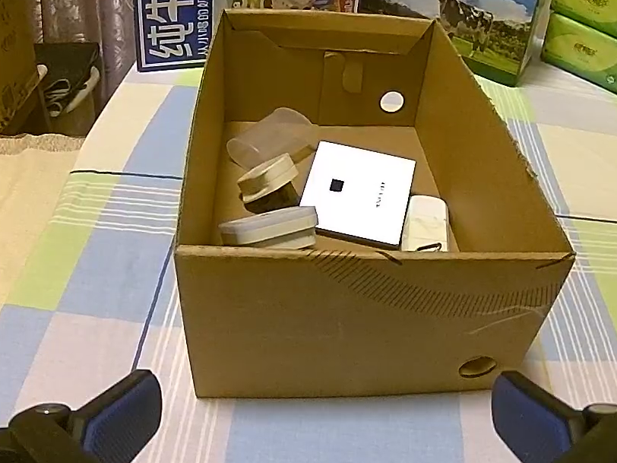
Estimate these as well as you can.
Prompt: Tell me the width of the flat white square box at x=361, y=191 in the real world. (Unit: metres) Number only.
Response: 0.09

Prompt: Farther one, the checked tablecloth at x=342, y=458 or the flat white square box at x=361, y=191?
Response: flat white square box

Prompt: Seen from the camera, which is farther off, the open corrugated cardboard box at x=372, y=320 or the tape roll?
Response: tape roll

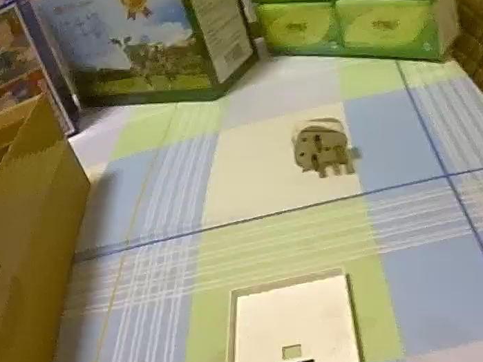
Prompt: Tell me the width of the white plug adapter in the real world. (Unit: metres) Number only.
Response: 0.05

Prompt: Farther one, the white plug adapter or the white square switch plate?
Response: white plug adapter

